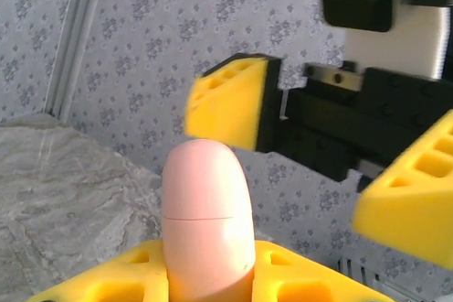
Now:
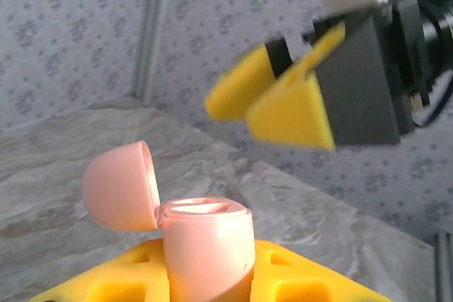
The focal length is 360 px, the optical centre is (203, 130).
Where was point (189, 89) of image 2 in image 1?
[112, 110]
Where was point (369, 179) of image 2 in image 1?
[284, 209]
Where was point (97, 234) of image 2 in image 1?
[1, 278]
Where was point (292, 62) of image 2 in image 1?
moved
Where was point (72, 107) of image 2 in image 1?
out of view
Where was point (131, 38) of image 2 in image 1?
[52, 52]
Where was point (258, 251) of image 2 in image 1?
on the gripper
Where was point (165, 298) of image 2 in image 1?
on the gripper
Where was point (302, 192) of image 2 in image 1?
hidden
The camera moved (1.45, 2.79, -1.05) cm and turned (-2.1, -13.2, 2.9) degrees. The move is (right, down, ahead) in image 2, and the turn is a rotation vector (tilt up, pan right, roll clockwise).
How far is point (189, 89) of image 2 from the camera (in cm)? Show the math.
Match in image 1: (112, 110)
Lens distortion: small
Without the rotation = (112, 110) rotated by (2.1, 13.2, -2.9) degrees = (195, 100)
Disparity in y = 100 - 89 = 11 px
Pixels from centre = 100 - 130 = -30 px
Depth = (focal length * move down - pixels from centre * move ahead) / disparity = (360 * 2.79 - (-30) * (-1.05)) / 11 = (1004.4 - 31.5) / 11 = 972.9 / 11 = 88.4 cm
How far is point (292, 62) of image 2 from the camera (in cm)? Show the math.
Match in image 1: it moved, so can't triangulate
Depth by eye ≈ 25.7 cm
